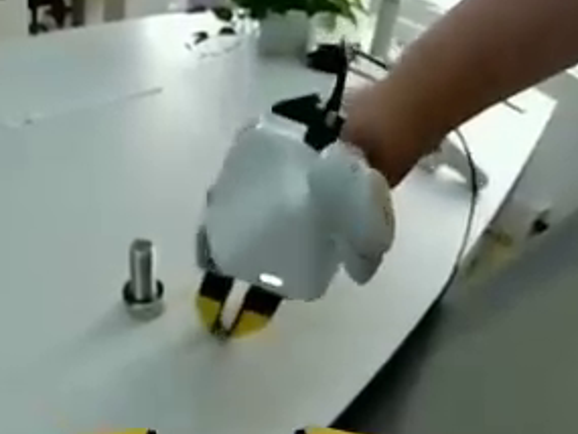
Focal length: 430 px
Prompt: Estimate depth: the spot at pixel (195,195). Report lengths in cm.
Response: approximately 48.5 cm

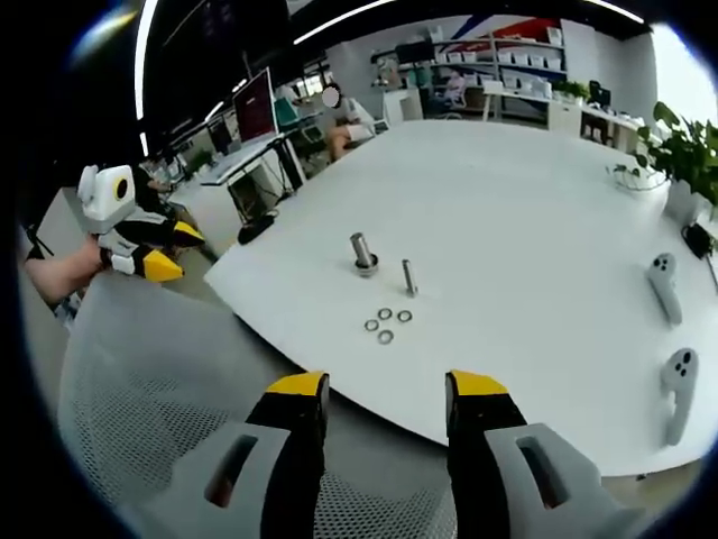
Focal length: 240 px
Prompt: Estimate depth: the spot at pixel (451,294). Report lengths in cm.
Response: approximately 30.0 cm

